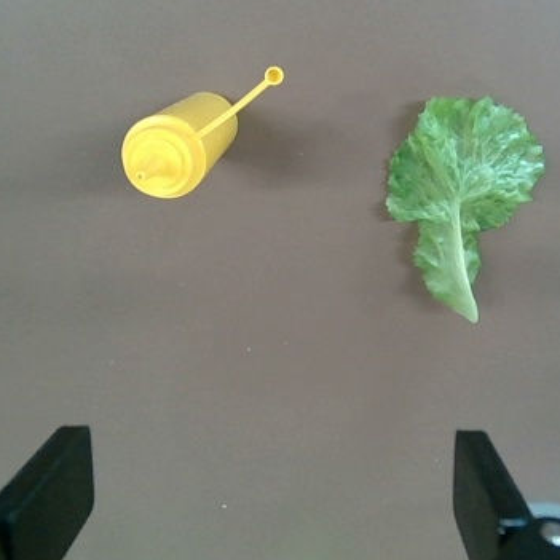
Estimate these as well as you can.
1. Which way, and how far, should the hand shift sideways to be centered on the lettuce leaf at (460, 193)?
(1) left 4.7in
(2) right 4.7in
(2) right 4.7in
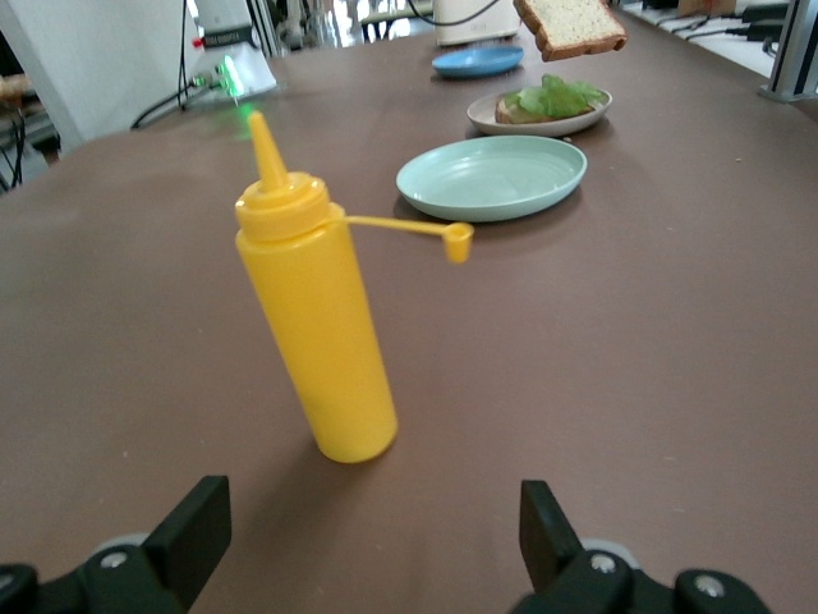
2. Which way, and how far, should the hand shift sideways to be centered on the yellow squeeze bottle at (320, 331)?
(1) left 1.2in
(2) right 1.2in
(1) left 1.2in
